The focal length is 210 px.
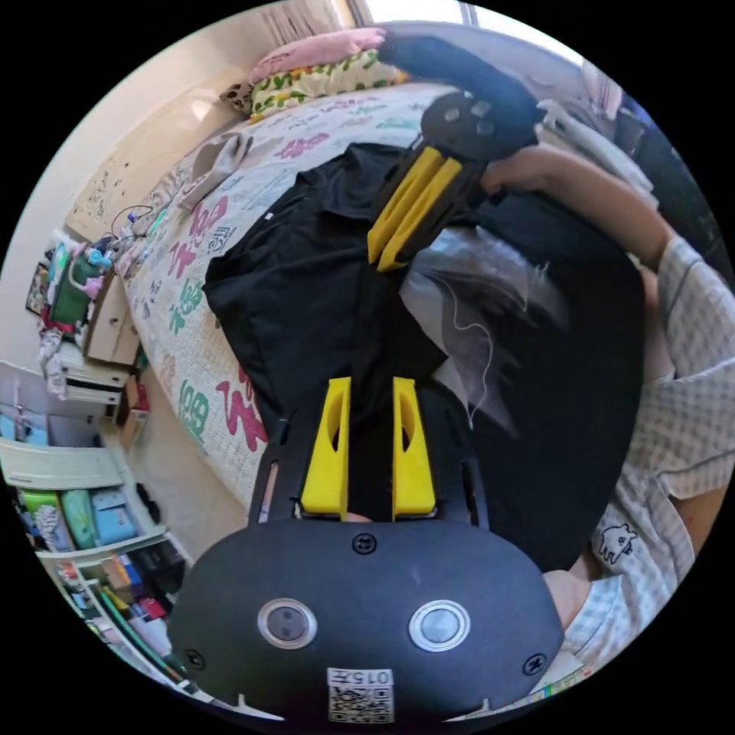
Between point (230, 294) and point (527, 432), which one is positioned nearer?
point (527, 432)

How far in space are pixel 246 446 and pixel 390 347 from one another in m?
0.210

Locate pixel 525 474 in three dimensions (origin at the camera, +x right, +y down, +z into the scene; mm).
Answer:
(150, 99, 163)

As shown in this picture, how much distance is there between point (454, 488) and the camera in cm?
6.3

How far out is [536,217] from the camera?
0.192m

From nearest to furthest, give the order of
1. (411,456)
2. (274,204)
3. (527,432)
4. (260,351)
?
(411,456) < (527,432) < (260,351) < (274,204)

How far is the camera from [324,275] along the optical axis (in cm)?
22.7

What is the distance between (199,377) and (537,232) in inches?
20.68

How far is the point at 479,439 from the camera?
0.182 meters

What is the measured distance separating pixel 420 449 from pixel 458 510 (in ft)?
0.090

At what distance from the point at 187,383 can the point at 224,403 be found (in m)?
0.110

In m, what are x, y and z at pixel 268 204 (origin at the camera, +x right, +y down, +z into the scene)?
(-0.192, -0.311, 0.297)

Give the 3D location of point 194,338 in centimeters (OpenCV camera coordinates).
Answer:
(-30.0, -5.9, 28.6)

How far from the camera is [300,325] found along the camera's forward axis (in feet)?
0.728

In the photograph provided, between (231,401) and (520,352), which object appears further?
(231,401)

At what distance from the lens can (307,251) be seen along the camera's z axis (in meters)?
0.245

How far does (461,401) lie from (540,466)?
0.357ft

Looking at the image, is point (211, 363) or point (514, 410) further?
point (211, 363)

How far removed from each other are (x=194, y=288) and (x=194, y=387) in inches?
8.03

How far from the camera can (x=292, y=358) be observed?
0.218 m

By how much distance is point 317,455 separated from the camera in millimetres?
75

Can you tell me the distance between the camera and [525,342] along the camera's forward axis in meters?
0.188

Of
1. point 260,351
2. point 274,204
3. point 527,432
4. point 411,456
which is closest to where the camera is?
point 411,456
